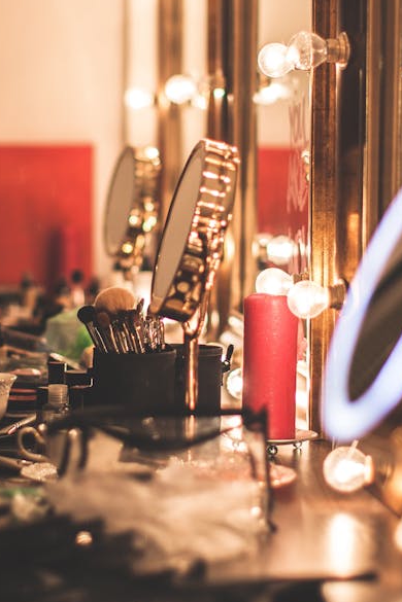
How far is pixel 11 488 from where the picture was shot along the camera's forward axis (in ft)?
5.13

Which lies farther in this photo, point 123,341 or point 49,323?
point 49,323

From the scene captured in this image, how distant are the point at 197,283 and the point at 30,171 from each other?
258cm

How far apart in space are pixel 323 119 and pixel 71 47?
2418mm

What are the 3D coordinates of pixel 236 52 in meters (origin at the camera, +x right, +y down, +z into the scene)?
(0.09, -0.61, 2.93)

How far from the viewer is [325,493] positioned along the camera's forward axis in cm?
164

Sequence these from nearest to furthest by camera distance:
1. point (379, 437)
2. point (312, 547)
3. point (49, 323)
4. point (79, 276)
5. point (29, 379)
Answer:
point (312, 547) < point (379, 437) < point (29, 379) < point (49, 323) < point (79, 276)

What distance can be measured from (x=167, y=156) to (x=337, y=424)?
96.7 inches

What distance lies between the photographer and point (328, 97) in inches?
78.1

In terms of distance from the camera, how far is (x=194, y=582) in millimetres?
1113

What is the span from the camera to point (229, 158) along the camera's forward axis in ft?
6.10

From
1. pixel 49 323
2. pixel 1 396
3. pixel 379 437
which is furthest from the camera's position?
pixel 49 323

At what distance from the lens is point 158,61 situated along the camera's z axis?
13.6ft

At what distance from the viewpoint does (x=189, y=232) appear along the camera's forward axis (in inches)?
70.0

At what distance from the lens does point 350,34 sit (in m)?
1.92

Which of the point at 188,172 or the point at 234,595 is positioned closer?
the point at 234,595

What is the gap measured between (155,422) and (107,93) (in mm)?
2802

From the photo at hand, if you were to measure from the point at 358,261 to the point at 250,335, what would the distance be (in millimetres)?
208

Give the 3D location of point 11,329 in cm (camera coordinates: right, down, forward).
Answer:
(-49, 7, 310)

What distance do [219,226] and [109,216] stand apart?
6.18ft

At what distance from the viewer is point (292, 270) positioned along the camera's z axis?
2.41 meters

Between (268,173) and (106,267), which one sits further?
(106,267)

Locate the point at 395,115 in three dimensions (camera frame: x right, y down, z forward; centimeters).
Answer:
(30, -29, 186)
